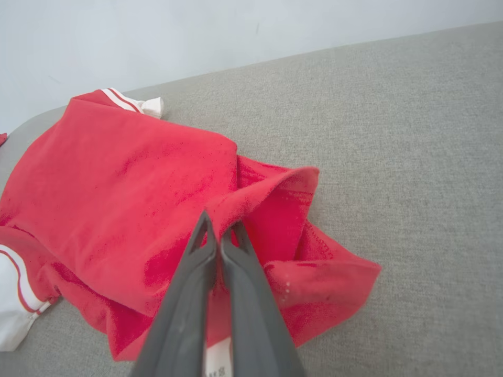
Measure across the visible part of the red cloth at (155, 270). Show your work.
True size ≈ 16.4 cm
Endpoints: (108, 335), (240, 156)
Size in the image = sqrt((240 - 108)^2 + (335 - 156)^2) = 222 px
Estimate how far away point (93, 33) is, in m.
0.569
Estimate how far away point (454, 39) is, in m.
0.270
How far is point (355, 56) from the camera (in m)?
0.301
